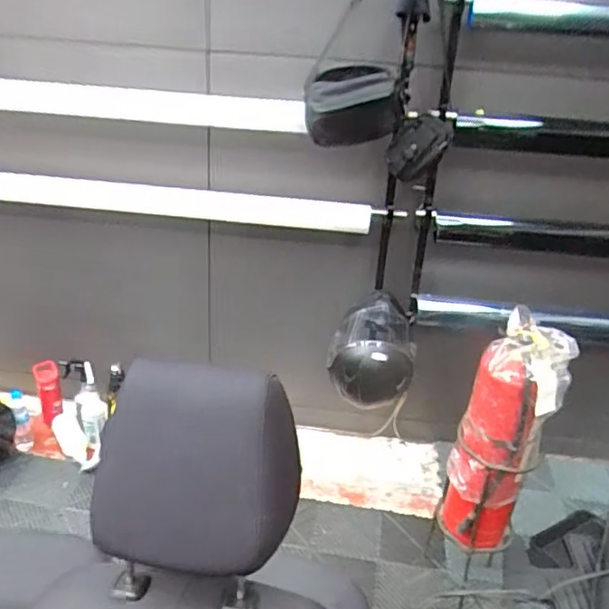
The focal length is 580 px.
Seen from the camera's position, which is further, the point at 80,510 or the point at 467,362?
the point at 467,362

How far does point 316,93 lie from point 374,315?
64.9cm

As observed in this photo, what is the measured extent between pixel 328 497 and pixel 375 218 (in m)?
0.910

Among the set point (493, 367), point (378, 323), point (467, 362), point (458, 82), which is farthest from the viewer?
point (467, 362)

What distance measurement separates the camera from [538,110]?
156.7 centimetres

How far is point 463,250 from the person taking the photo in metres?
1.795

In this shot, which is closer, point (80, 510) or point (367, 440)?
point (80, 510)

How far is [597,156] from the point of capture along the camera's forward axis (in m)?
1.651

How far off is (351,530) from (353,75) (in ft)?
4.292

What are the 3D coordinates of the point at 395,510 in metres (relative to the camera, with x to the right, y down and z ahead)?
(0.293, 0.664, 1.871)

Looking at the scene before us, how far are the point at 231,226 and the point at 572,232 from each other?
1.001m

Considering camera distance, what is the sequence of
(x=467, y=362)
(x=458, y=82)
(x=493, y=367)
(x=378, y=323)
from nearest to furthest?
(x=493, y=367) → (x=458, y=82) → (x=378, y=323) → (x=467, y=362)

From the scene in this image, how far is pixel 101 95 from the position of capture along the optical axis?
149.5 cm

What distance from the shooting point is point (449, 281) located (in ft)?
6.363

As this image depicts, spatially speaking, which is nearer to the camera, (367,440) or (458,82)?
(458,82)

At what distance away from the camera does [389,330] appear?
1736 millimetres

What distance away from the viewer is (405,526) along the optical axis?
5.869 ft

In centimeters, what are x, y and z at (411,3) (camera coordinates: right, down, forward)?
(29.3, -82.5, 158.6)

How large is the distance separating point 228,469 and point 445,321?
1460 millimetres

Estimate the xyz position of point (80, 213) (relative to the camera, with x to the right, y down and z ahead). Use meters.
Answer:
(-0.688, -0.279, 1.782)

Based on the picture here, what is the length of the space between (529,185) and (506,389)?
0.760 metres

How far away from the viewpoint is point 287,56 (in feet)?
5.316

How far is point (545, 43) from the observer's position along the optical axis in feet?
4.706
